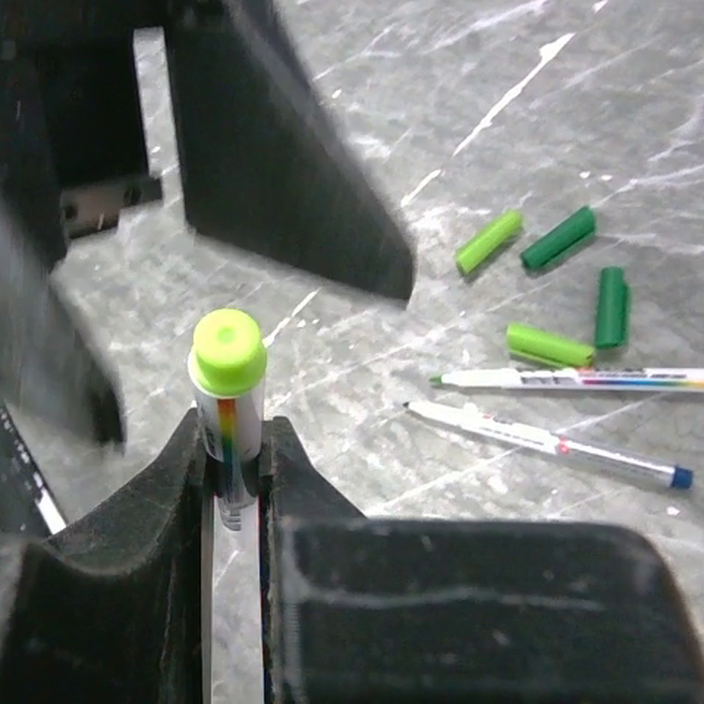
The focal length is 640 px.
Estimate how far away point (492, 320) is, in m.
0.341
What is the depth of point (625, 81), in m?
0.355
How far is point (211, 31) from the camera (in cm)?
14.0
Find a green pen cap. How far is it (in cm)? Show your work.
Pixel: (572, 233)
Edge pixels: (525, 269), (594, 217)
Apparent size = √((594 - 525)² + (269 - 217)²) = 86 px
True size ≈ 4.3 cm
Distance = focal length × true size / apparent size = 640 × 4.3 / 86 = 32.0 cm
